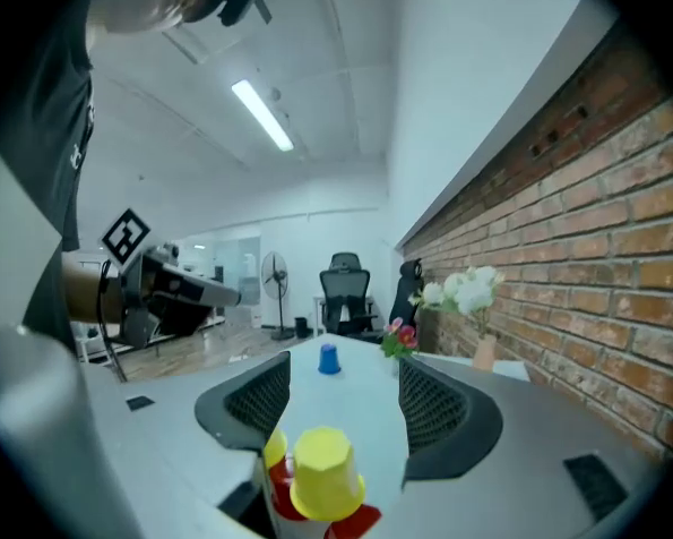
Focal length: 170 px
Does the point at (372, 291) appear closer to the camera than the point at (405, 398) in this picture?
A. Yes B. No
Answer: B
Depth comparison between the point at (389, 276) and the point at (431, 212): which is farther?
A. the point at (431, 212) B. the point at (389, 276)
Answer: B
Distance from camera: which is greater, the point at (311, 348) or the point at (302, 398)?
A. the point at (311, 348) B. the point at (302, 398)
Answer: A
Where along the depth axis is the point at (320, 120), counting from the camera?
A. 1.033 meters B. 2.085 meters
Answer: B
